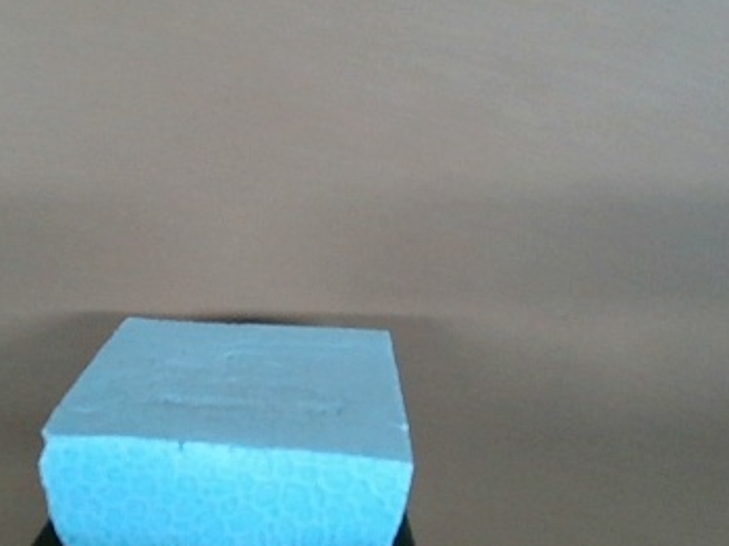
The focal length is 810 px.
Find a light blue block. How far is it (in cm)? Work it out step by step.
Position in the image: (225, 468)
Opposite edges: (59, 531), (395, 531)
Size in pixels = 395 - 59 = 336 px
Real size: about 5.3 cm
Distance = focal length * real size / size in pixels = 810 * 5.3 / 336 = 12.8 cm
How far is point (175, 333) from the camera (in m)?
0.173
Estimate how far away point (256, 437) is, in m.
0.126
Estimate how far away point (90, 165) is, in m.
0.200
